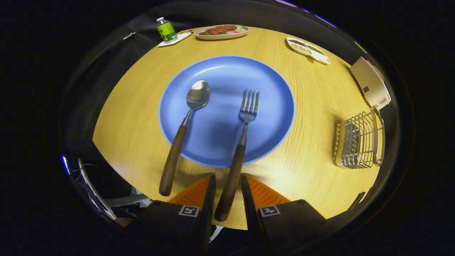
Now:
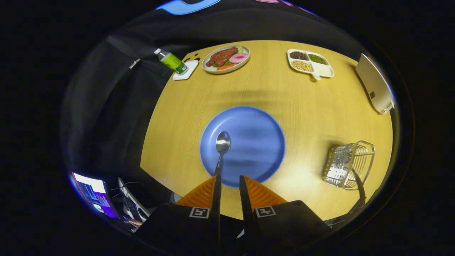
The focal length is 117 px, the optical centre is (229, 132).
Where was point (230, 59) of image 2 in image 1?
[226, 32]
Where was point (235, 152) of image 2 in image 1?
[216, 109]
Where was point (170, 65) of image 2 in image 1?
[162, 31]
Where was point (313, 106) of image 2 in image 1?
[313, 78]
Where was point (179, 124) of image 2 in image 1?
[147, 82]
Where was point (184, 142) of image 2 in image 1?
[145, 102]
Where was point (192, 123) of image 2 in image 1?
[163, 80]
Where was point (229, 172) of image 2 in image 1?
[203, 141]
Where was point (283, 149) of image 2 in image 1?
[290, 107]
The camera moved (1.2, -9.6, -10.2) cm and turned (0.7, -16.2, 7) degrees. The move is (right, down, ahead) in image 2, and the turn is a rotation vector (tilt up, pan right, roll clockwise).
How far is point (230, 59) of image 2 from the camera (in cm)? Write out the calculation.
Same point in image 1: (226, 32)
Lens distortion: too large to triangulate
Depth ≈ 37.9 cm
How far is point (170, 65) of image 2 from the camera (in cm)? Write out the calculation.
Same point in image 1: (162, 31)
Lens distortion: too large to triangulate
Depth ≈ 38.9 cm
